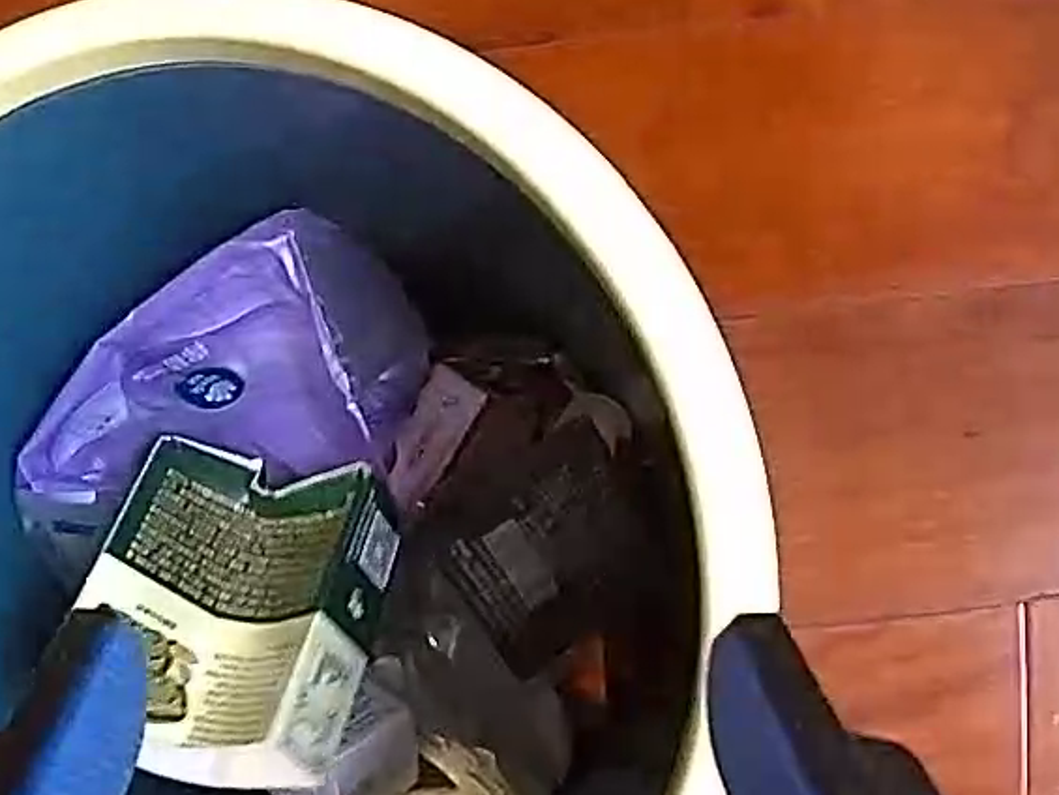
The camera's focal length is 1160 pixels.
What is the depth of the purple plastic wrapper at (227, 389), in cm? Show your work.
True size ≈ 13.3 cm
Opposite edges: (15, 496), (407, 299)
Size in pixels = √((407 − 15)² + (496 − 299)²) = 439 px
Depth = focal length × true size ÷ size in pixels = 1160 × 13.3 ÷ 439 = 35.1 cm
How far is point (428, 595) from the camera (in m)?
0.34
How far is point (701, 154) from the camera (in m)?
0.46
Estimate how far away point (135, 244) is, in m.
0.31
